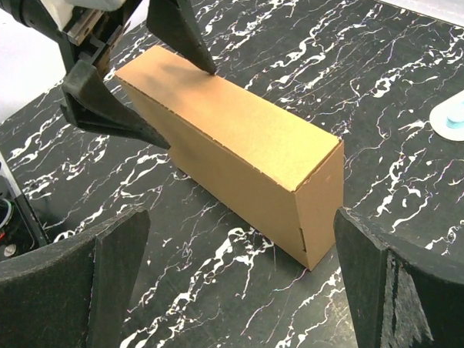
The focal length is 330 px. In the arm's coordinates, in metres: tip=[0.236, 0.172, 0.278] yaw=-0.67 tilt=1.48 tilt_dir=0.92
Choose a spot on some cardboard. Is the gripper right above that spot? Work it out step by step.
Cardboard: pixel (259, 156)
Where the gripper would land: (304, 325)
Offset right in the picture ≈ -0.006 m
Offset up in the picture ≈ 0.092 m
Picture right, in the arm's axes = (cos(yaw), sin(yaw)) = (cos(-0.67), sin(-0.67)) = (0.784, -0.621)
Picture up, in the arm's axes = (-sin(yaw), cos(yaw)) = (0.621, 0.784)
Move = offset right × picture right + offset up × picture up = -0.006 × (0.784, -0.621) + 0.092 × (0.621, 0.784) = (0.052, 0.076) m
New position = tip + move = (0.236, 0.172) + (0.052, 0.076) = (0.288, 0.248) m
Distance to move = √(0.052² + 0.076²) = 0.092 m
Lined up (within 0.02 m)? 0.092 ≥ 0.02, so no
